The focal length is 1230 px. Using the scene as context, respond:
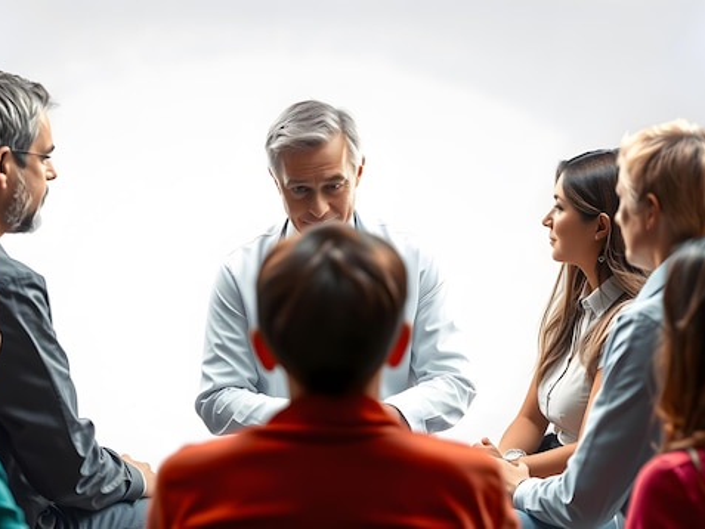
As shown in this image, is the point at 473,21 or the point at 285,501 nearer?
the point at 285,501

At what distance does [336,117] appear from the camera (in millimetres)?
2889

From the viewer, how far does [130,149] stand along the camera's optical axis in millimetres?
3807

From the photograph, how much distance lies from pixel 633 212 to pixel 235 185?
6.34ft

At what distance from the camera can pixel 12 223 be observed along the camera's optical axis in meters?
2.50

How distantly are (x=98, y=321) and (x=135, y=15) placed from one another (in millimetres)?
952

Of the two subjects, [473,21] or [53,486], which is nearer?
[53,486]

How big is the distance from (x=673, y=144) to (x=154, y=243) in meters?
2.11

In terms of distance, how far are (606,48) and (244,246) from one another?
58.6 inches

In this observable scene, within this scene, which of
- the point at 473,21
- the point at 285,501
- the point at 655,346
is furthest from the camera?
the point at 473,21

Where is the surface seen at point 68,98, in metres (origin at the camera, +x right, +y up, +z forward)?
(-0.87, 0.51, 3.76)

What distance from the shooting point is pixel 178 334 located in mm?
3855

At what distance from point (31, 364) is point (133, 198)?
5.39ft

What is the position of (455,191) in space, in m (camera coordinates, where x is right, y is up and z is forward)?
(0.32, 0.23, 3.86)

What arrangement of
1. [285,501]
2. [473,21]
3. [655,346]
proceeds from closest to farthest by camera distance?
[285,501] → [655,346] → [473,21]

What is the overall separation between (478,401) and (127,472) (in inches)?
64.1

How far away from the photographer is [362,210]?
12.5 ft

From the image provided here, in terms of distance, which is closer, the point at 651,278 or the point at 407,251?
the point at 651,278

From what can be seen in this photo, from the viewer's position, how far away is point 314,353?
1.41 m

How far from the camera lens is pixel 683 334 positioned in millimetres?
1660

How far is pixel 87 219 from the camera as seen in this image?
381cm

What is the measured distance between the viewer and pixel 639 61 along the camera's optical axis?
12.4 ft

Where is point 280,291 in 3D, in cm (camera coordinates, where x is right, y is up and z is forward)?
(-8, -3, 141)
